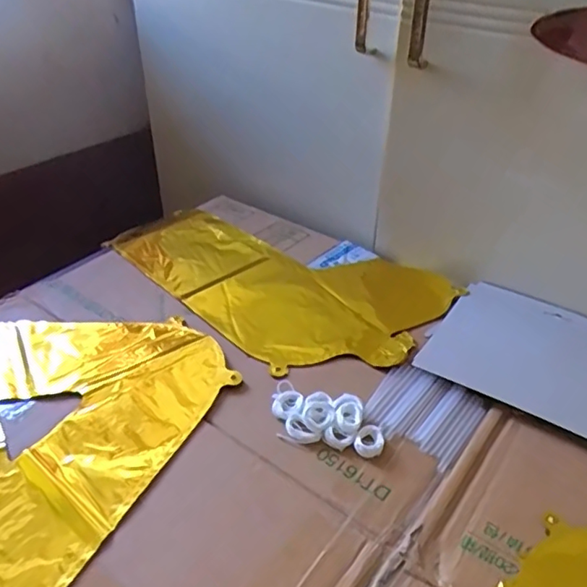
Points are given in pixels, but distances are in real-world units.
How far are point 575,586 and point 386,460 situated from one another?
0.15 metres

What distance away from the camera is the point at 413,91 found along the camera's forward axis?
0.60 m

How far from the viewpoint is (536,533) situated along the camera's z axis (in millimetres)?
403

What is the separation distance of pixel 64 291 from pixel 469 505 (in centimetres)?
46.6

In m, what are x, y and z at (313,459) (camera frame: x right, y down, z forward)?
(0.016, 0.132, 0.454)

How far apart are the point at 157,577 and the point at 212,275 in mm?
346

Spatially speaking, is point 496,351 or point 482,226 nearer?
point 496,351

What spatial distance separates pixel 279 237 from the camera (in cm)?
73.8

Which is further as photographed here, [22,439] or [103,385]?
[103,385]

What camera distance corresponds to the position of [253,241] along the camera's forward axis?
2.398 feet

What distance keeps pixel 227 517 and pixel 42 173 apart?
81.3 centimetres

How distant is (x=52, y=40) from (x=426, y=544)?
41.43 inches

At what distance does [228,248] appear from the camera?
71.5 cm

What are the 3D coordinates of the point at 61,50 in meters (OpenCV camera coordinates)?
(-0.441, -0.460, 1.080)

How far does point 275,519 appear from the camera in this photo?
40.9 centimetres

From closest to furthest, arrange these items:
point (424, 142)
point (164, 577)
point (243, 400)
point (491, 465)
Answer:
point (164, 577) < point (491, 465) < point (243, 400) < point (424, 142)

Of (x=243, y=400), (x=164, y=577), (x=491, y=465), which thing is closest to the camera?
(x=164, y=577)

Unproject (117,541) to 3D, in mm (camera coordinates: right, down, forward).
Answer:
(-122, 172, 394)

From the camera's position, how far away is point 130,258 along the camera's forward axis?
70.3 cm

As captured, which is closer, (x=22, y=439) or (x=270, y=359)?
(x=22, y=439)

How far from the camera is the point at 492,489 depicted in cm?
43.5

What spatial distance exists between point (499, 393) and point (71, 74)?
1.06 metres

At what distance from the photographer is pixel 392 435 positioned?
0.47m
